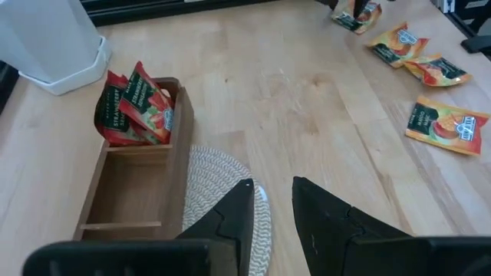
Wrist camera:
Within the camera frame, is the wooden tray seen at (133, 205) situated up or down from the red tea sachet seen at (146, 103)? down
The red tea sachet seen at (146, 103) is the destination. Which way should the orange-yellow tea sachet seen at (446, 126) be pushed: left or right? left
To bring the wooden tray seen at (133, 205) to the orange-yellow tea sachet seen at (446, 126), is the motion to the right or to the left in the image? right
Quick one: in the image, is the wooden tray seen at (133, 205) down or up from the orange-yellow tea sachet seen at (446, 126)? down
